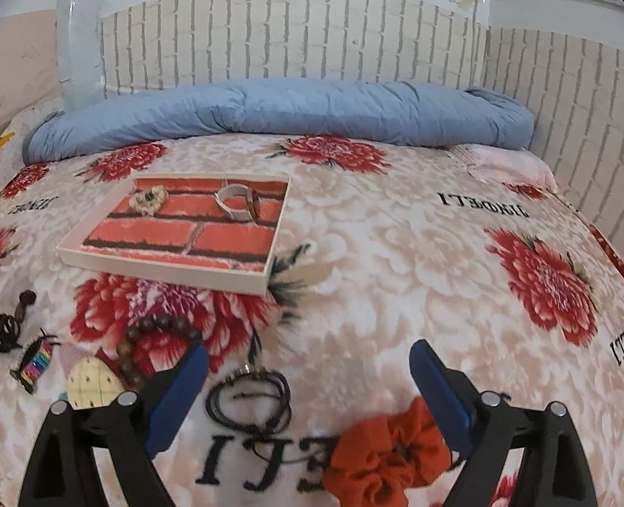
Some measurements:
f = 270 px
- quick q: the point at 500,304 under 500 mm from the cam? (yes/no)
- yes
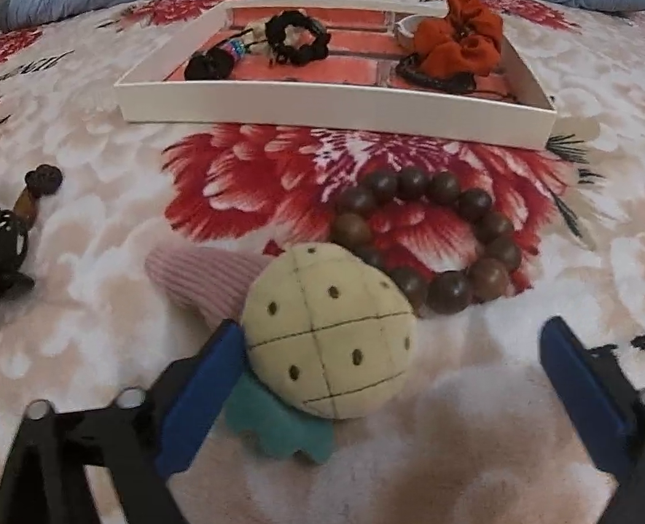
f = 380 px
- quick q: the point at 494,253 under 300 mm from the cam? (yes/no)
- yes
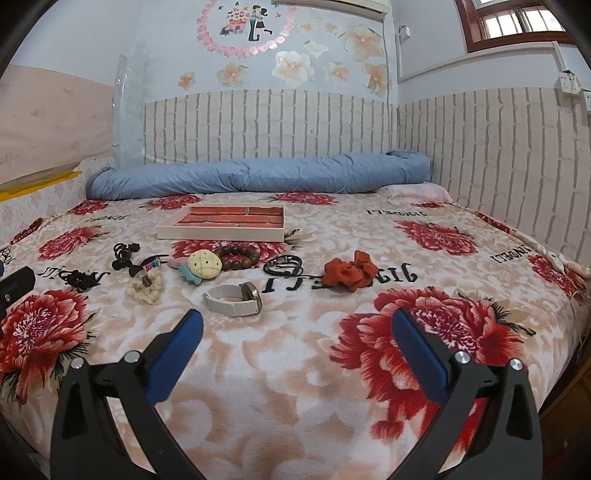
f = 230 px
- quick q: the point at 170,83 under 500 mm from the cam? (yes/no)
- no
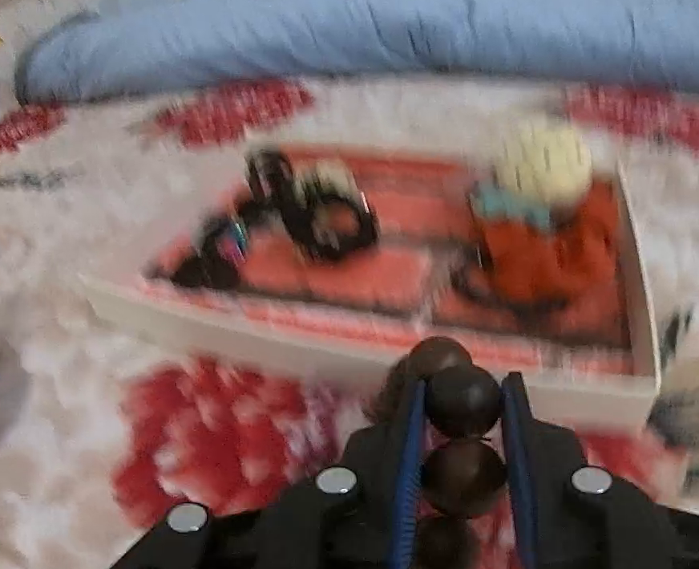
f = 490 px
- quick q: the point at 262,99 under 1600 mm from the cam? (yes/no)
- yes
